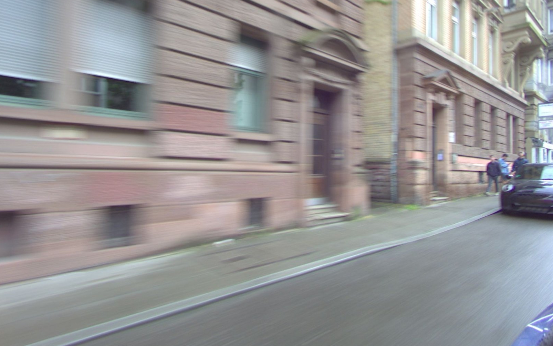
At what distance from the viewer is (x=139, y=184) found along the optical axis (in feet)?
15.9

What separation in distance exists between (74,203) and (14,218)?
65cm

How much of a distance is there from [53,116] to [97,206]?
48.7 inches

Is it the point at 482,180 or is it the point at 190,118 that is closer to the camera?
the point at 190,118

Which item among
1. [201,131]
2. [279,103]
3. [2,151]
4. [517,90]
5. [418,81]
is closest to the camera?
[2,151]

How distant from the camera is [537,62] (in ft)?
71.9

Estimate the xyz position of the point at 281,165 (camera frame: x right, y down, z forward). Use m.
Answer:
(0.10, -0.14, 6.73)

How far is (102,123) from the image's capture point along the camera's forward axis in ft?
15.1

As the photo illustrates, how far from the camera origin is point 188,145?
5435mm

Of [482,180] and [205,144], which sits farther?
[482,180]

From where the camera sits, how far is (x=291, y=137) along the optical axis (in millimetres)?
7031

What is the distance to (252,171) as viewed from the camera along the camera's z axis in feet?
20.5

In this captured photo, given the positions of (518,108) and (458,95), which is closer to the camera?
(458,95)

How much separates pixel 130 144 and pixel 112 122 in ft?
1.27

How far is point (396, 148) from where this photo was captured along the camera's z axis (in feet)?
36.7

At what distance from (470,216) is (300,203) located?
198 inches

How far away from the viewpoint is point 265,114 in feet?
23.2

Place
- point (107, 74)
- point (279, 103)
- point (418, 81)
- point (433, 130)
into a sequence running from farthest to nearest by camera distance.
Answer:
point (433, 130)
point (418, 81)
point (279, 103)
point (107, 74)

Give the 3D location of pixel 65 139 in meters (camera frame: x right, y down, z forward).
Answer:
(-2.77, -0.42, 4.37)

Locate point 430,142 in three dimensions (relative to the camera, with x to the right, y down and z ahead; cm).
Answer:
(496, -96, 1117)

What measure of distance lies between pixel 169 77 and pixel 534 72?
24.9 m

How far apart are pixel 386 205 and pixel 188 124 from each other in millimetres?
7055

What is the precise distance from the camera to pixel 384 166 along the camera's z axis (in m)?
11.5
